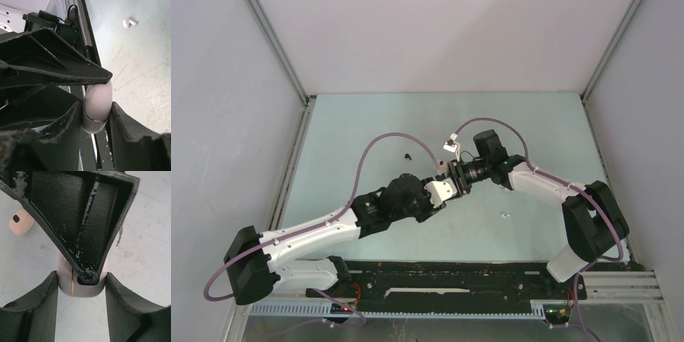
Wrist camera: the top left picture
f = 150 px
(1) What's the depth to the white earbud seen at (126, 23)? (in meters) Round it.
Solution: 0.31
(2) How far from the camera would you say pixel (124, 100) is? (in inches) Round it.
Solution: 12
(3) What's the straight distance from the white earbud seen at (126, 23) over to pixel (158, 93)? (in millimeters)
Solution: 156
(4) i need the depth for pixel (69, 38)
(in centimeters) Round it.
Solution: 45
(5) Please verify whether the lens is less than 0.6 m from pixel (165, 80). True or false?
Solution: True
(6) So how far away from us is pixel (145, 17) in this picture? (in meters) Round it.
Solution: 0.28
